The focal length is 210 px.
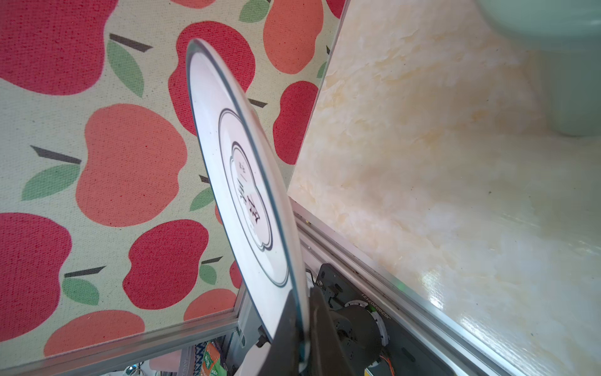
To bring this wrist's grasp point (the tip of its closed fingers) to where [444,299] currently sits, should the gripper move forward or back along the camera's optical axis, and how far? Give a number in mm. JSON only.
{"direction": "forward", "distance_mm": 139}

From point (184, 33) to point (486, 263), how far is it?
0.49m

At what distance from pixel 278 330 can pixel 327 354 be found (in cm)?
1.8

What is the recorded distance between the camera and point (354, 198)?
0.34 metres

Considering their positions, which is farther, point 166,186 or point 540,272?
point 166,186

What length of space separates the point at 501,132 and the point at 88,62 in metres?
0.50

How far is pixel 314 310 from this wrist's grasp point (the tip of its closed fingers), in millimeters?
19

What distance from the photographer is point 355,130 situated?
0.36 meters

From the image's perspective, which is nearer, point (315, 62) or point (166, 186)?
point (166, 186)

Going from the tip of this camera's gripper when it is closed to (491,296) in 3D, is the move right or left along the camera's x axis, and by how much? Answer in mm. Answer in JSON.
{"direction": "right", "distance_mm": 186}

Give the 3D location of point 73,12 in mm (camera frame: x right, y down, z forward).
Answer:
(-283, -192, 258)

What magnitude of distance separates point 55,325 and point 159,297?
0.451 feet

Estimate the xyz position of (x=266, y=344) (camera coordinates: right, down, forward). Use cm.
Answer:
(-3.5, 14.6, 19.9)

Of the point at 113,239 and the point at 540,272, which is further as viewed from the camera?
the point at 113,239

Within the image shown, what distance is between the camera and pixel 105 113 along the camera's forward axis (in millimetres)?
300

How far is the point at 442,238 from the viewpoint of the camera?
243mm

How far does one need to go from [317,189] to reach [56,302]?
0.45 m

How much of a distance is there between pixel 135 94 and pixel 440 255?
18.16 inches

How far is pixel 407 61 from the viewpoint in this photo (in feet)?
1.01

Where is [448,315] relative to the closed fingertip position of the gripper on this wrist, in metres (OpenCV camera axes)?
(0.159, 0.087, 0.134)

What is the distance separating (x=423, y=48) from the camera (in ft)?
0.97

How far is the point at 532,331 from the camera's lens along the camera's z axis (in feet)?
0.60

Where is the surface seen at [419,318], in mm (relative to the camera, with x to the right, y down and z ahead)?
(142, 159, 258)

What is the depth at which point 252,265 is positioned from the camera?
17.1cm

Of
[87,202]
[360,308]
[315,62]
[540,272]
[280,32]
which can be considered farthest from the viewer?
[315,62]

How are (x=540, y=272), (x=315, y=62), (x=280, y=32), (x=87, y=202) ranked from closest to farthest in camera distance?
(x=540, y=272) < (x=87, y=202) < (x=280, y=32) < (x=315, y=62)

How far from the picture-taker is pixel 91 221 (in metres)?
0.33
